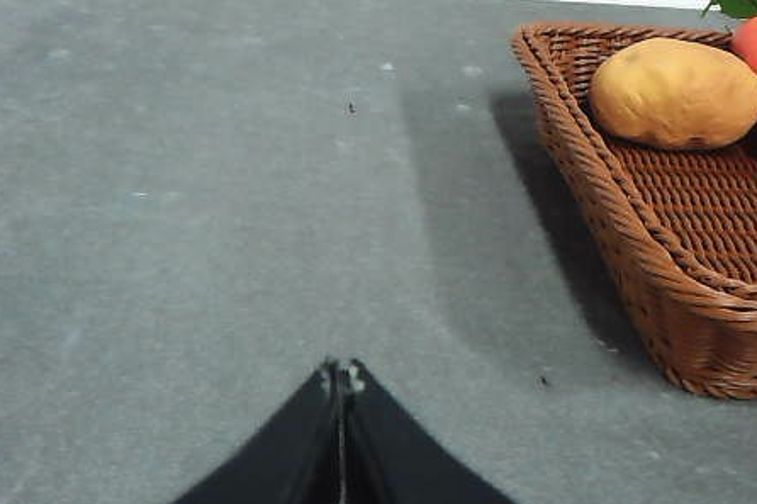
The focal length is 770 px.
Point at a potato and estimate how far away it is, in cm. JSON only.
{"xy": [671, 94], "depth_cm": 43.1}
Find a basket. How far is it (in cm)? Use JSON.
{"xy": [745, 287], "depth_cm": 25.3}
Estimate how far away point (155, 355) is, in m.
0.300
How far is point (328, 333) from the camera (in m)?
0.319
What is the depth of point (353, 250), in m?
0.370
